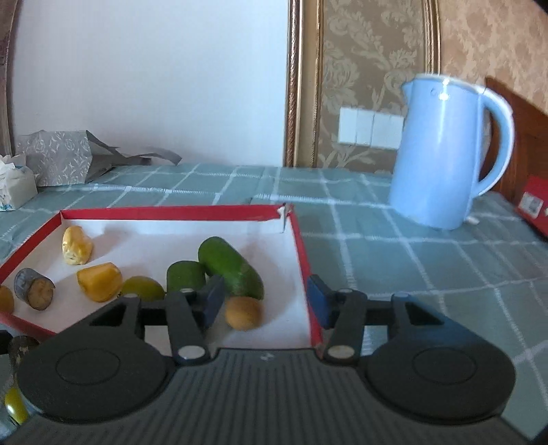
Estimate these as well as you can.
The actual distance between point (247, 195) and point (206, 77) is close to 44 cm.
Point (336, 335) has a depth from the camera of 6 cm.
The estimated distance from point (380, 204) to point (148, 54) is 75 cm.
The camera sees point (380, 204) at a depth of 40 cm.
